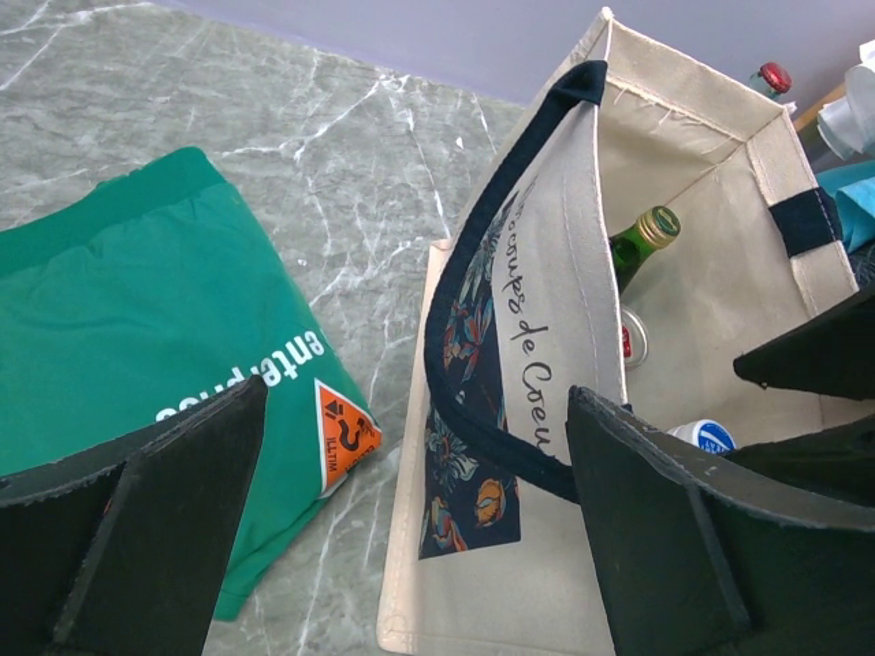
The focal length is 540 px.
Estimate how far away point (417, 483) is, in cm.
39.2
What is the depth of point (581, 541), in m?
0.222
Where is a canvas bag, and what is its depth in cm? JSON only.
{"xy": [630, 135], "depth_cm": 36.2}
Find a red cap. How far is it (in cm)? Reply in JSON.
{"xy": [773, 74], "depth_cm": 41.6}
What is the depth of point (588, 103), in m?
0.257
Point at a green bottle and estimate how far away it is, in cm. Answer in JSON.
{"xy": [654, 231], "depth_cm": 36.4}
